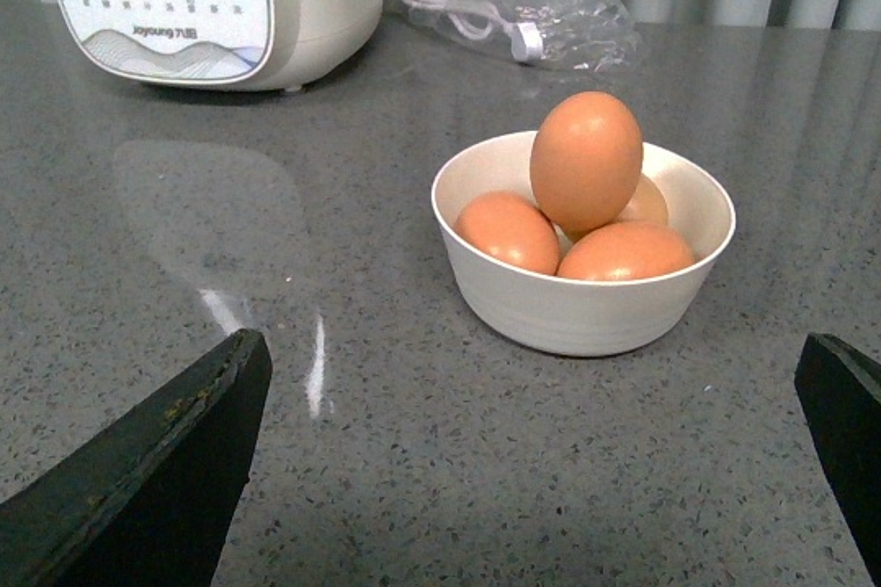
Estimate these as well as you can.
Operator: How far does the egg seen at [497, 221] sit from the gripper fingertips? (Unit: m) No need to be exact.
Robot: 0.16m
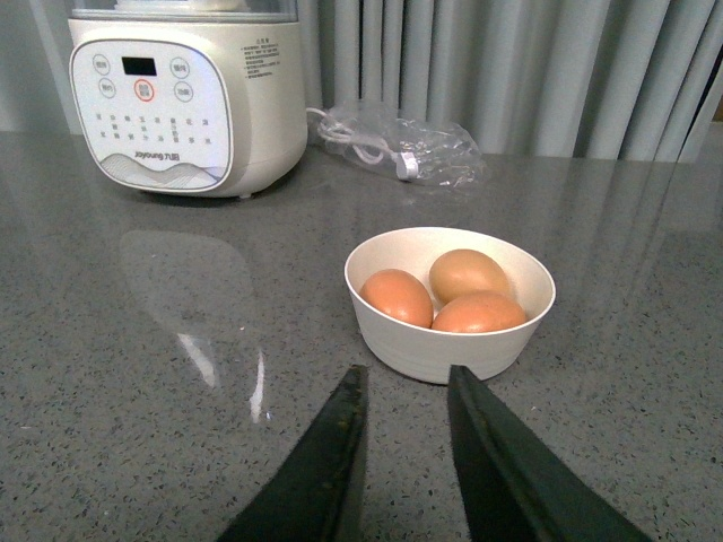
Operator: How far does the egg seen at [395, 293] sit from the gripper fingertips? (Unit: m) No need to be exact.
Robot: 0.15m
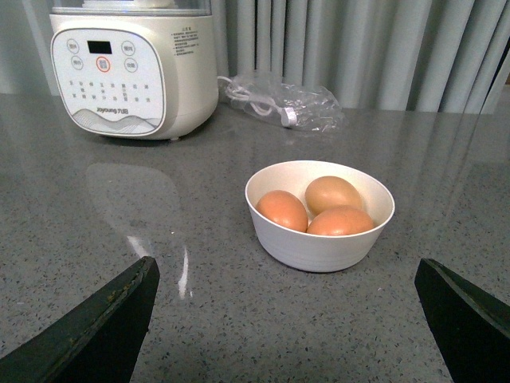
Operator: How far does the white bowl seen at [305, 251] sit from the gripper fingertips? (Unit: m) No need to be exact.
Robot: 0.13m
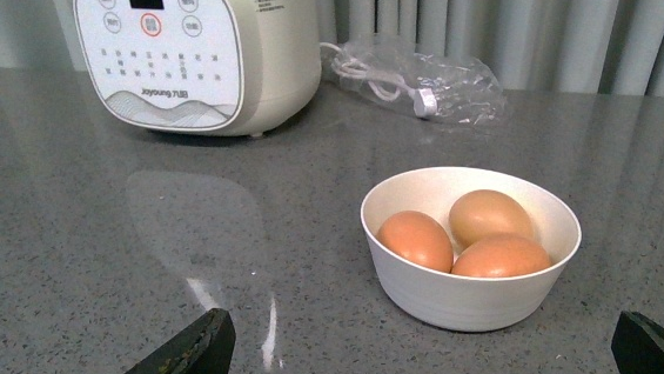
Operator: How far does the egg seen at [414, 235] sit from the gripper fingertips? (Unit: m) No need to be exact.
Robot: 0.15m
